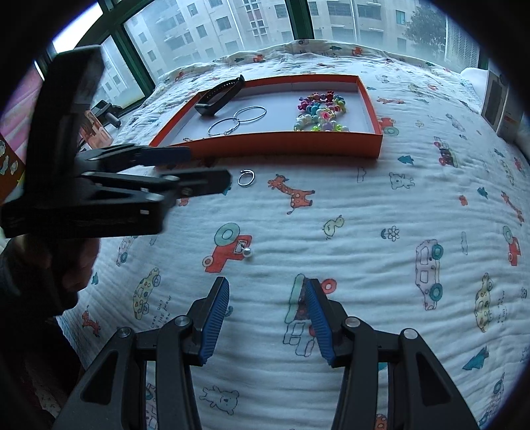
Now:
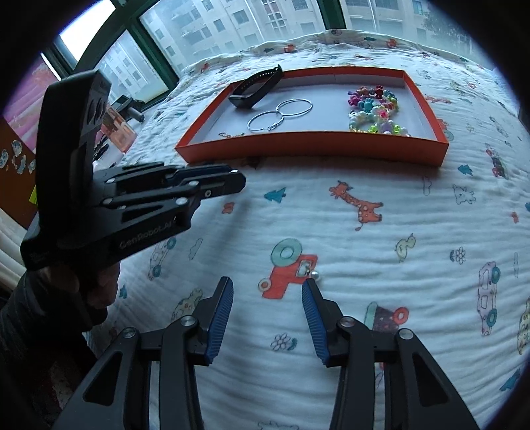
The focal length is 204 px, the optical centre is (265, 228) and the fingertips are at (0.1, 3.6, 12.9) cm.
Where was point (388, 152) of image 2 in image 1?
[326, 147]
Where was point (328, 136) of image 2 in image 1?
[273, 137]
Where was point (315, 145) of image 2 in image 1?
[259, 145]
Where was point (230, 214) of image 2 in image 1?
[185, 206]
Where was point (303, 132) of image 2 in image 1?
[252, 133]
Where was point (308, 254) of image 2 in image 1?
[244, 234]
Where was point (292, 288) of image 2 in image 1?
[229, 263]
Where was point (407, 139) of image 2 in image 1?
[343, 134]
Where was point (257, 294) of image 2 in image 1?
[201, 269]
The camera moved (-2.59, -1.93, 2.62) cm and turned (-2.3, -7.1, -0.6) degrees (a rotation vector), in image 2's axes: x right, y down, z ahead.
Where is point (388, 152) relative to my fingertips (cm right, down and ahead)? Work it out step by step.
In image 1: (326, 147)
Lens distortion: too large to triangulate
Depth ≈ 14.3 cm
Right of the camera ≈ 10.5 cm
Down from the camera ≈ -6.6 cm
Offset = (right, down, depth) - fingertips = (10.5, -6.6, 14.3) - (0.1, 3.6, 12.9) = (10.4, -10.2, 1.4) cm
Would closing now pinch that exact spot? no
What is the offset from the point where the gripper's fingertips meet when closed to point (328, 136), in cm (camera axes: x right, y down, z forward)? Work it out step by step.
In image 1: (273, 137)
Lens distortion: too large to triangulate
Depth ≈ 15.4 cm
Right of the camera ≈ 5.3 cm
Down from the camera ≈ -7.8 cm
Offset = (right, down, depth) - fingertips = (5.3, -7.8, 15.4) - (0.1, 3.6, 12.9) = (5.2, -11.4, 2.5) cm
Would closing now pinch that exact spot? no
